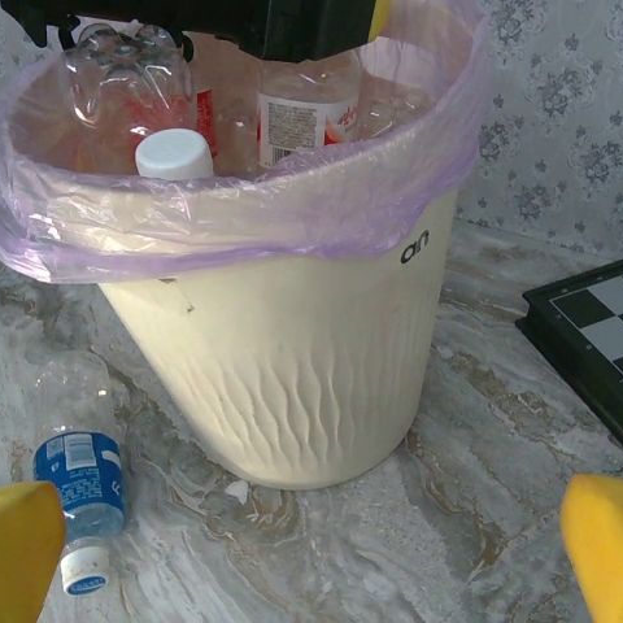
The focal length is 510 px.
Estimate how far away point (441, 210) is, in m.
0.24
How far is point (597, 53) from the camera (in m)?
0.47
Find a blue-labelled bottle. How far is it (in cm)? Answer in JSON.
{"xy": [79, 460], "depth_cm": 38.6}
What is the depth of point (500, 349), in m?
0.49
